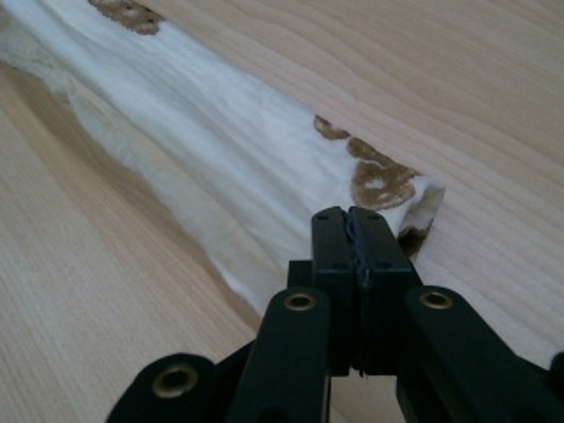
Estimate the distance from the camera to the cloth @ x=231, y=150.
Around 17.8 cm.
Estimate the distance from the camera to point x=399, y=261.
Around 7.7 cm.
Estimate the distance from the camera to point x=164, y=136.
Around 18.6 cm.
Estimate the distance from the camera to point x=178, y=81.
Around 20.0 cm.
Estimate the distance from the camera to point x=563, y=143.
Around 16.7 cm.
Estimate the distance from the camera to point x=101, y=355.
Around 14.7 cm.
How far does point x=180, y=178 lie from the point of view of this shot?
Around 17.9 cm.
